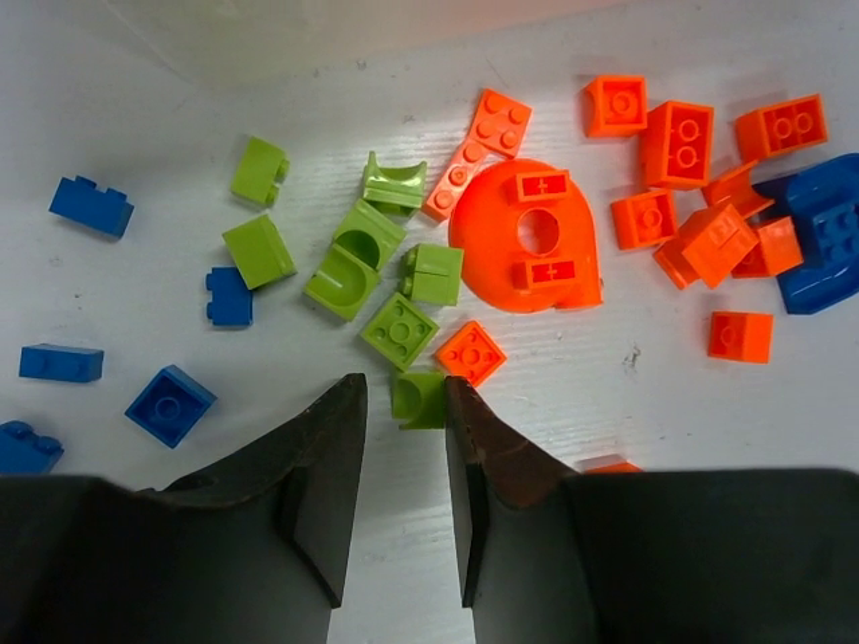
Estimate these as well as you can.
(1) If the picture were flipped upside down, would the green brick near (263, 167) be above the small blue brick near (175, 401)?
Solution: no
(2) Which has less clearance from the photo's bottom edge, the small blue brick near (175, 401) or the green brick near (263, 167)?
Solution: the small blue brick
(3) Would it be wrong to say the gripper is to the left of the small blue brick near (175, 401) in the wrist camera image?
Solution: yes
